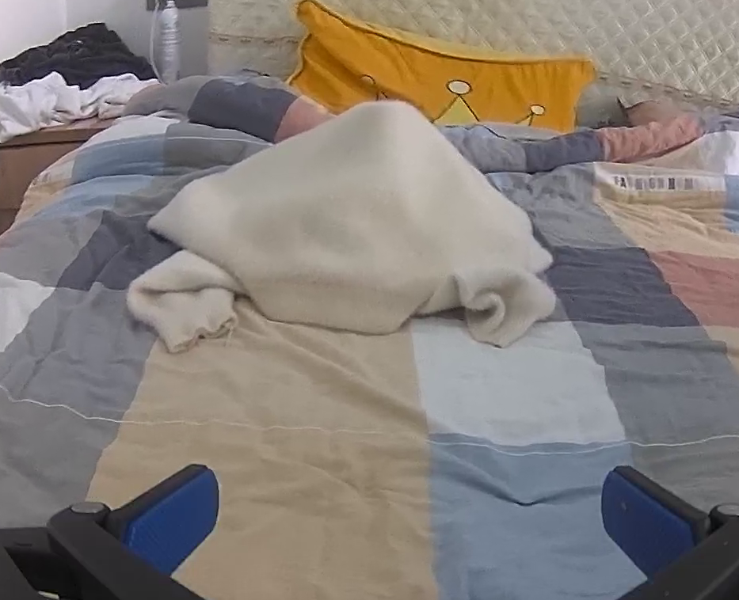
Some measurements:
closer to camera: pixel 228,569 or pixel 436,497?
pixel 228,569
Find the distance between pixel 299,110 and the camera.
Pixel 299,110 sits about 97.2 cm away.
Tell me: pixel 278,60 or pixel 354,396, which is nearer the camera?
Pixel 354,396.
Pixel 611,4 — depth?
Roughly 127.3 cm from the viewpoint.
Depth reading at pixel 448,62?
Looks like 127.0 cm.
